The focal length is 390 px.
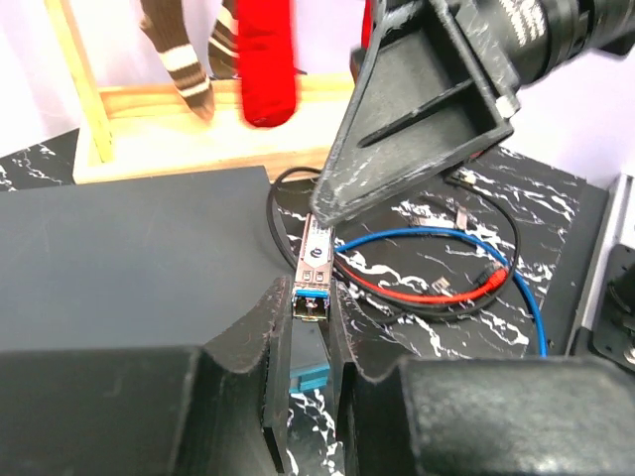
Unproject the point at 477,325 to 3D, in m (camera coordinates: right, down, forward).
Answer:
(0.169, 0.090, 0.410)

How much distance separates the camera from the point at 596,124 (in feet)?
2.044

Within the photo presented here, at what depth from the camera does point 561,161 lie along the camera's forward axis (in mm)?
682

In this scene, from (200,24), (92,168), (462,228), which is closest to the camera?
(92,168)

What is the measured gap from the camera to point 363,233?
0.496 metres

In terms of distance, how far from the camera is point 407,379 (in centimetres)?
4.2

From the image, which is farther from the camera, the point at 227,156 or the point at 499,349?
the point at 227,156

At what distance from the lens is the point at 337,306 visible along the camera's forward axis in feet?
0.425

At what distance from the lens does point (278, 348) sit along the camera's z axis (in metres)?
0.087

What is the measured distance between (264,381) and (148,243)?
0.369 meters

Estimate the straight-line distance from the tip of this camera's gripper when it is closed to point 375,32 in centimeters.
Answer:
10.4

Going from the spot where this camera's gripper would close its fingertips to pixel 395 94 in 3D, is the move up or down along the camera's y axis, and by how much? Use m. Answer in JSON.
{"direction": "up", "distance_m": 0.079}

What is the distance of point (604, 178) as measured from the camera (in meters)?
0.662

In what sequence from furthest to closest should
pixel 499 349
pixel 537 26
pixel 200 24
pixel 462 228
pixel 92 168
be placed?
pixel 200 24 > pixel 462 228 > pixel 92 168 > pixel 499 349 > pixel 537 26

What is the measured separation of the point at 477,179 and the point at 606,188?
0.863ft

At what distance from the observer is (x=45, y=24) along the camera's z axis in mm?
516

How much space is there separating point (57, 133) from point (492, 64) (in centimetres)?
66.0

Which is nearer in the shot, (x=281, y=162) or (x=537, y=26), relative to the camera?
(x=537, y=26)

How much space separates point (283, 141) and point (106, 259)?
1.112 ft

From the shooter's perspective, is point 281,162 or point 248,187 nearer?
point 248,187

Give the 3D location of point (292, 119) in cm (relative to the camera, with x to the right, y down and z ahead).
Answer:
(-4.7, -21.3, 67.4)

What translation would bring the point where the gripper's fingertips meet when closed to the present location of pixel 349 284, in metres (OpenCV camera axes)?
(0.036, 0.028, 0.283)

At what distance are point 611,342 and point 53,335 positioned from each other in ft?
1.740

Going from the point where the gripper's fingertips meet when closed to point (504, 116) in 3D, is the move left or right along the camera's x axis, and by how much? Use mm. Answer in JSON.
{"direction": "right", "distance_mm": 71}

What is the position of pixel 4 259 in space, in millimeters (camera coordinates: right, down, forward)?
(-302, 17, 367)

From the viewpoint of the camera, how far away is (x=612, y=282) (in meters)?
0.446

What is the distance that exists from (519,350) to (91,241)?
1.483 ft
